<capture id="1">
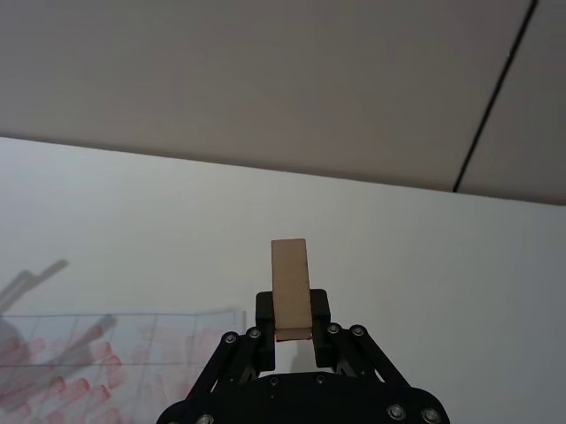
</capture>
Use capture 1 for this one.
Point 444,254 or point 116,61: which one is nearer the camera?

Point 444,254

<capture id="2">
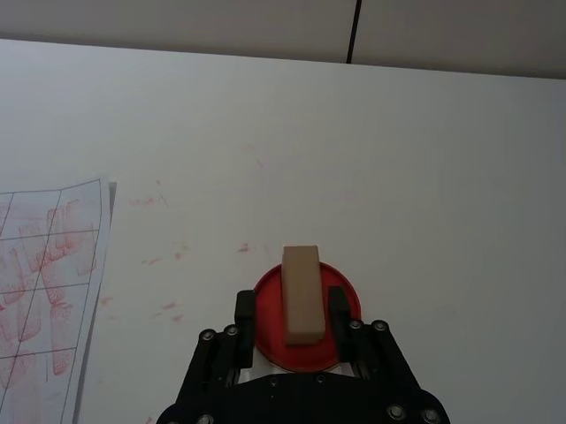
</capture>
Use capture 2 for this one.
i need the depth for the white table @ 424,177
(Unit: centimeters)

Approximately 26.7 centimeters

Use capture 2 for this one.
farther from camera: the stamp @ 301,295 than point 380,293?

No

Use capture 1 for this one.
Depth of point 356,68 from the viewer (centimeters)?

Approximately 28.4 centimeters

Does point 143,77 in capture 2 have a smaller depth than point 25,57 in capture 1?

Yes

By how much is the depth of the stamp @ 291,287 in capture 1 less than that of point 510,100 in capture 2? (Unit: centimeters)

13.4 centimeters

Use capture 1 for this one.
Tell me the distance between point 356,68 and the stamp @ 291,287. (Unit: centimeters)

Approximately 20.2 centimeters

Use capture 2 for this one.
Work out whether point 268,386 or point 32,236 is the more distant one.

Point 32,236

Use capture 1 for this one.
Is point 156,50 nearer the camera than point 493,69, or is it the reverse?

Point 493,69

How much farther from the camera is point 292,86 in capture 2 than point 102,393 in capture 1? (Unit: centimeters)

6.1 centimeters

